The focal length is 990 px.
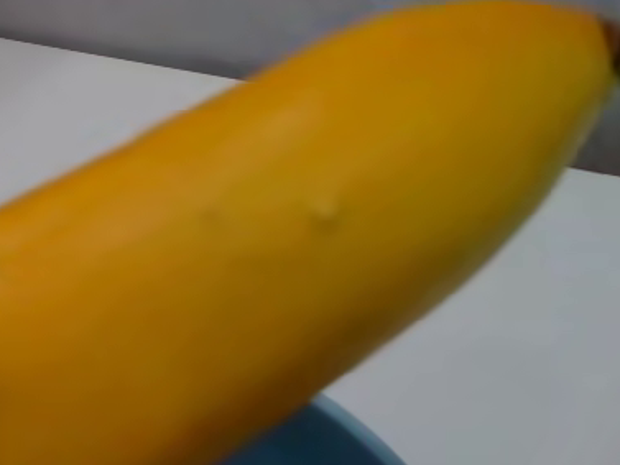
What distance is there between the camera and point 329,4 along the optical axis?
57.2 cm

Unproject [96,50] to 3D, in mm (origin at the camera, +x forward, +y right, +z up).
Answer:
(699, -152, 130)

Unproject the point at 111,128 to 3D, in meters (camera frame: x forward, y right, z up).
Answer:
(0.609, -0.123, 0.064)

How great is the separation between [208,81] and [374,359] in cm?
27.7

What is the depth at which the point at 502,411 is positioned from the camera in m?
0.394

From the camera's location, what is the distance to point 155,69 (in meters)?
0.662

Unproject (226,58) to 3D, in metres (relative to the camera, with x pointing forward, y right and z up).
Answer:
(0.640, -0.054, 0.113)

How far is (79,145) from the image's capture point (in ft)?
1.971

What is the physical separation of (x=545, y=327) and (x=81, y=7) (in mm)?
408

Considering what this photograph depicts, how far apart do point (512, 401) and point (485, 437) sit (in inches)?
0.81

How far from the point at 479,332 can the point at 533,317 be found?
0.024m

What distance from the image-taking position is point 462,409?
0.396 m

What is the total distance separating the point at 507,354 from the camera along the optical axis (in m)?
0.417

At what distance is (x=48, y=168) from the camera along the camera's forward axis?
586 mm

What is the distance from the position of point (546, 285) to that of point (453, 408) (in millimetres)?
81

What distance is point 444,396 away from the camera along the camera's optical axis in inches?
15.86

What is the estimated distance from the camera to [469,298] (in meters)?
0.445
